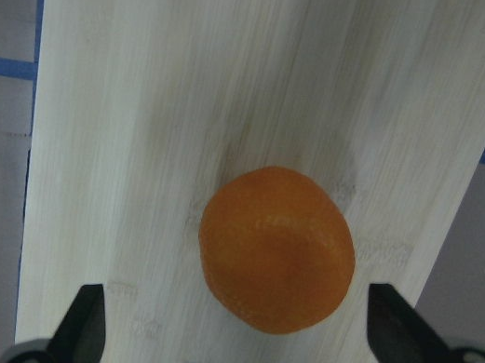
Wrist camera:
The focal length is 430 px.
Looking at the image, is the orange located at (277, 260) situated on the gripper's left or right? In this image, the orange located at (277, 260) sits on the gripper's right.
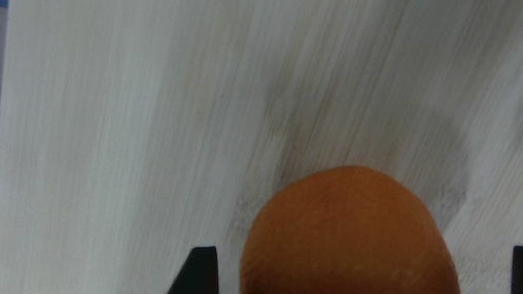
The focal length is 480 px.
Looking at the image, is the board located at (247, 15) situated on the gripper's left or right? In this image, the board located at (247, 15) sits on the gripper's left.
